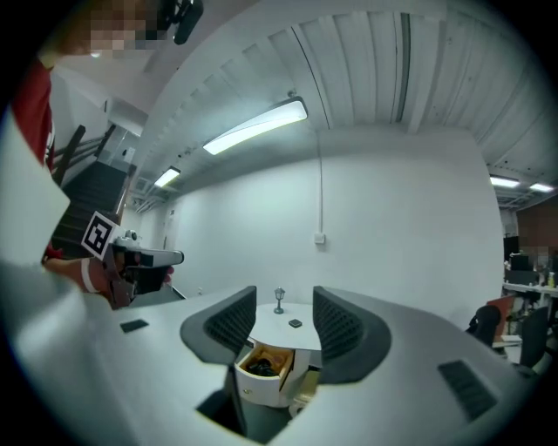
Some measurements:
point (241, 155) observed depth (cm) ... 195.2
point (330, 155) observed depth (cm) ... 127.1
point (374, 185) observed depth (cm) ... 101.0
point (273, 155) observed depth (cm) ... 163.7
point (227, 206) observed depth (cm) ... 179.3
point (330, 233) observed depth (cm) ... 110.3
